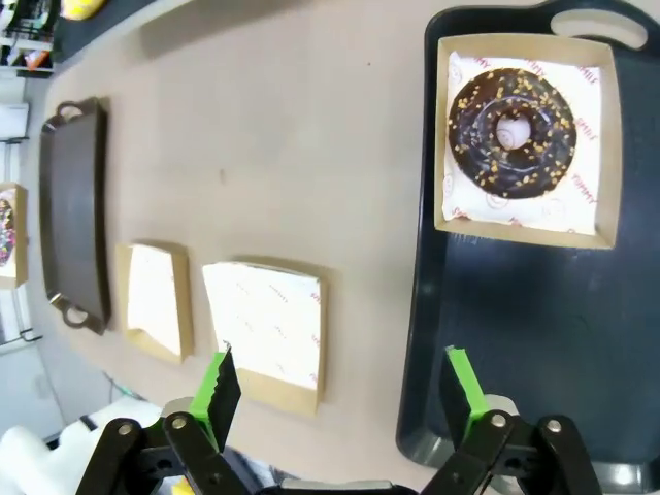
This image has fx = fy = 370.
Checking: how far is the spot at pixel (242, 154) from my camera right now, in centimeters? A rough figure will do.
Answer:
37 cm
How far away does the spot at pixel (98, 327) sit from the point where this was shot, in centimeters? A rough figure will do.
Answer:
54 cm
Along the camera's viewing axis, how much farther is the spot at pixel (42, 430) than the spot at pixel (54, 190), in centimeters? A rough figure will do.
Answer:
226 cm
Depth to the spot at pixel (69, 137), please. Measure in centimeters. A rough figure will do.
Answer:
55 cm
